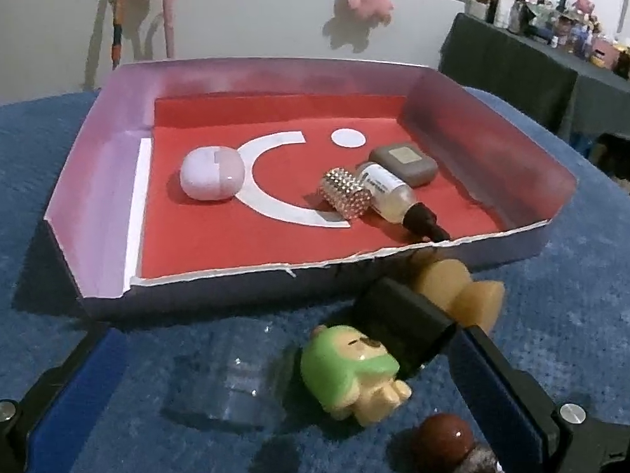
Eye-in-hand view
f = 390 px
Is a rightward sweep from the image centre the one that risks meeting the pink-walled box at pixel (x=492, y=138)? yes
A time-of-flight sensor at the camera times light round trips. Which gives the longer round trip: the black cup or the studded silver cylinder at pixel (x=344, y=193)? the studded silver cylinder
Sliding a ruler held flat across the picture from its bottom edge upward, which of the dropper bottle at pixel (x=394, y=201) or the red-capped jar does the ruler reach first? the red-capped jar
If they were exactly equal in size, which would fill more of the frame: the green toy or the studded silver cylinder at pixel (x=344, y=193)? the green toy
